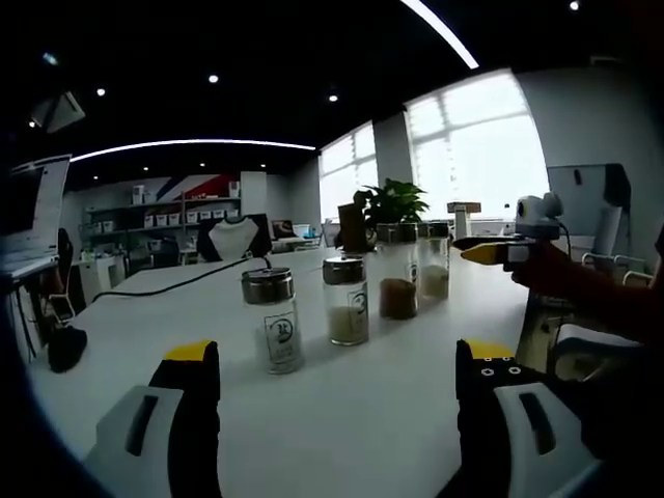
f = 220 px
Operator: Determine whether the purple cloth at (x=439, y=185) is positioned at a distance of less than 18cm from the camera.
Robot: I can't tell, because I don't see any purple cloth.
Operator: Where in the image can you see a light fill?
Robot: (x=347, y=328)
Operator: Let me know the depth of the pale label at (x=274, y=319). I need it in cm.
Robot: 15.8cm
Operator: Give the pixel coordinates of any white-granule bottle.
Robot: (x=434, y=260)
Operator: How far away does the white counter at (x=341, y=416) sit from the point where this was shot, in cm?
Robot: 11.1cm
